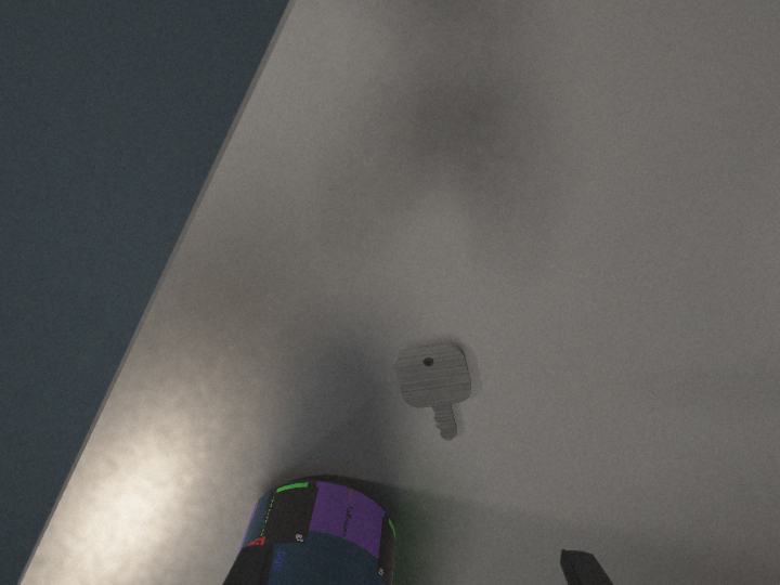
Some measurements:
Depth aside, aligning with point [583, 163] needs a move of 2 in right and 3 in up.
The key lies ahead of the gripper tips, along the gripper axis, by 3 in.
The sideways correction needed to align the end effector with point [277, 407] is 2 in left.
Distance from the fingertips to point [82, 455]: 7 in.
Moving straight along its axis, the tool tip reaches the level of point [277, 407] after 4 in.
To bring the tool in line with the key, nudge it right.
